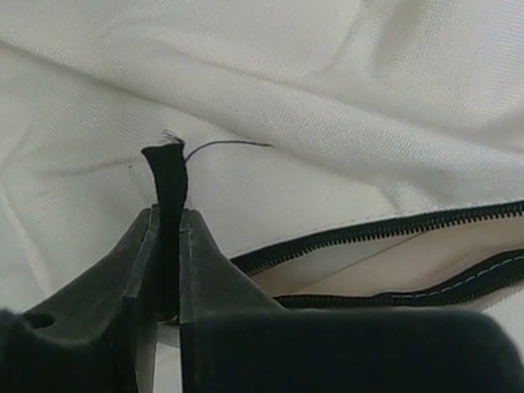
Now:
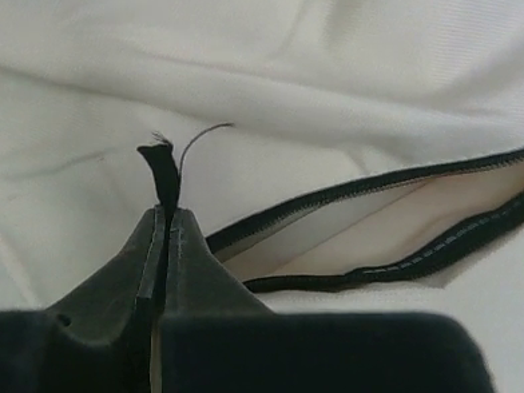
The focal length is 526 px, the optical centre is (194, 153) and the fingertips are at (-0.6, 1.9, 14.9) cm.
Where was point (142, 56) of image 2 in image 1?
[186, 63]
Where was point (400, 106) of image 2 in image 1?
[444, 138]
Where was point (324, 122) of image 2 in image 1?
[364, 147]
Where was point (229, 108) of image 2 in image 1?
[268, 124]
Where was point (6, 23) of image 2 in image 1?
[53, 16]
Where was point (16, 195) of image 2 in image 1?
[44, 191]
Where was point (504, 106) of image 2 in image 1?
out of view
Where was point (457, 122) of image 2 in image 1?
[501, 159]
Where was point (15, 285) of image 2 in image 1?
[35, 280]
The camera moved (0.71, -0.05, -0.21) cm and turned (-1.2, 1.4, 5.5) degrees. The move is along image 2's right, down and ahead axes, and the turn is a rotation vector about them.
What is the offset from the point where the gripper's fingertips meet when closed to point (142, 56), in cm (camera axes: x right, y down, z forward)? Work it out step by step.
Same point in image 1: (186, 63)
Lens distortion: small
Corrected for the turn = (186, 63) rotated by (1.2, -1.4, -5.5) degrees = (164, 53)
Parallax in x = 164 - 142 = 22 px
Pixels from centre = 164 - 194 = -30 px
Depth = (focal length × move right - pixels from centre × move ahead) / parallax = (526 × 0.71 - (-30) × (-0.21)) / 22 = (373.46 - 6.3) / 22 = 367.16 / 22 = 16.7 cm
Right of the camera = (x - centre x) × depth / focal length = (142 - 194) × 16.7 / 526 = -1.7 cm
Down from the camera = (y - centre y) × depth / focal length = (56 - 153) × 16.7 / 526 = -3.1 cm
From the fingertips = (right, down, depth) - fingertips = (-1.7, -3.1, 16.7) - (-0.6, 1.9, 14.9) = (-1.1, -5.0, 1.8) cm
Between the fingers? no
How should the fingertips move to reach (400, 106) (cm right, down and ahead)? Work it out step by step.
Same point in image 1: (444, 138)
Lens distortion: small
Corrected for the turn = (444, 138) rotated by (1.2, -1.4, -5.5) degrees = (426, 104)
Parallax in x = 426 - 400 = 26 px
Pixels from centre = 426 - 194 = 232 px
Depth = (focal length × move right - pixels from centre × move ahead) / parallax = (526 × 0.71 - 232 × (-0.21)) / 26 = (373.46 - (-48.72)) / 26 = 422.18 / 26 = 16.2 cm
Right of the camera = (x - centre x) × depth / focal length = (400 - 194) × 16.2 / 526 = 6.3 cm
Down from the camera = (y - centre y) × depth / focal length = (106 - 153) × 16.2 / 526 = -1.4 cm
From the fingertips = (right, down, depth) - fingertips = (6.3, -1.4, 16.2) - (-0.6, 1.9, 14.9) = (6.9, -3.3, 1.3) cm
Between the fingers? no
